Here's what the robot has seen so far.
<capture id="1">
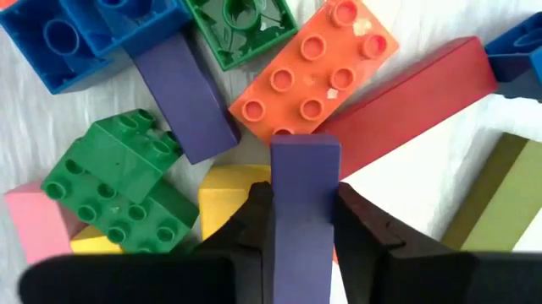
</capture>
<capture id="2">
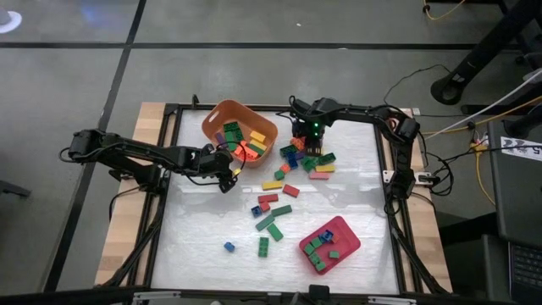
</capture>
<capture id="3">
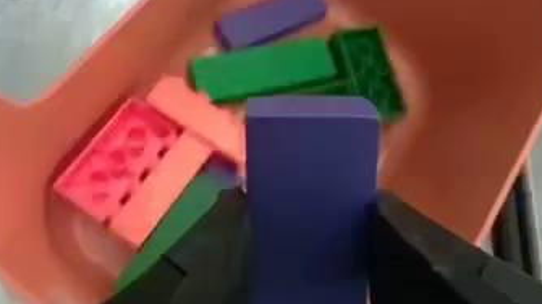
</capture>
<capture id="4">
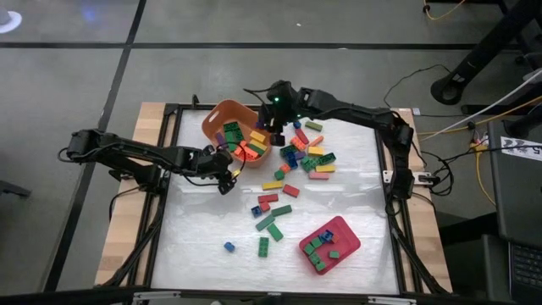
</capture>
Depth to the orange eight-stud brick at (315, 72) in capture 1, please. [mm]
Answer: 103 mm
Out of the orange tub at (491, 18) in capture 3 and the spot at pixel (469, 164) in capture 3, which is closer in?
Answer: the spot at pixel (469, 164) in capture 3
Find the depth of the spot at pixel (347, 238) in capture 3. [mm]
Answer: 101 mm
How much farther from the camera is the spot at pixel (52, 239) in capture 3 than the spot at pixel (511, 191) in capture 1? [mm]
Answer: 148 mm
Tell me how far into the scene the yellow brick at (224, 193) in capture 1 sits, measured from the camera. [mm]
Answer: 107 mm
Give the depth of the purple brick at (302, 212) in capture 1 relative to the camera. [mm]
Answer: 99 mm
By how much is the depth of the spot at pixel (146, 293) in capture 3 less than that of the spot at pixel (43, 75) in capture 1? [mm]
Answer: 37 mm
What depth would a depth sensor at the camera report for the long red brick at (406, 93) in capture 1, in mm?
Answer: 109 mm
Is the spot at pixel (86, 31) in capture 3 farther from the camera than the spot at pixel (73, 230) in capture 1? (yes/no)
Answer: yes
